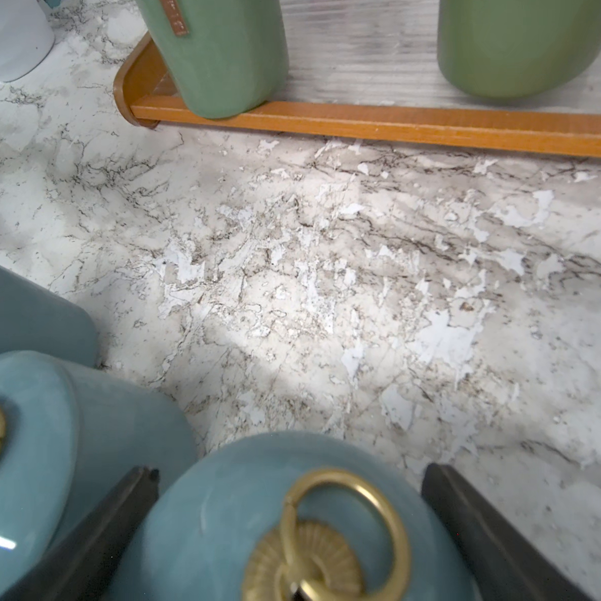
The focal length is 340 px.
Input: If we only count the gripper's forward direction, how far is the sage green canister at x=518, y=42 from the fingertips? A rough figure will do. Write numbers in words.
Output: One hundred eleven millimetres.
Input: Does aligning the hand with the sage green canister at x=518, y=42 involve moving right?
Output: Yes.
